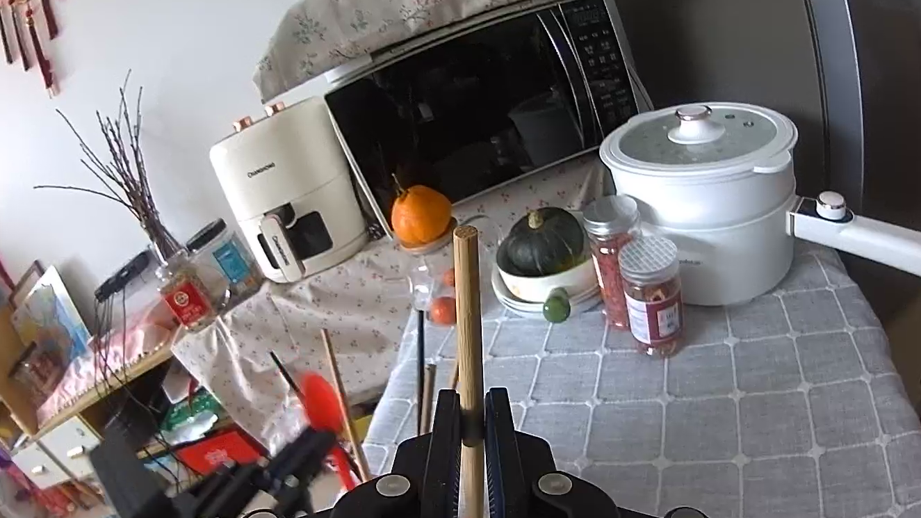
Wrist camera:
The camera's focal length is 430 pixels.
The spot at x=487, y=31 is 346 millimeters above the table.
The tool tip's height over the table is 246 millimeters.
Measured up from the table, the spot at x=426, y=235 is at 140 millimeters.
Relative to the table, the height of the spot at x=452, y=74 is 304 millimeters.
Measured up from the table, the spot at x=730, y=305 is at 0 millimeters.
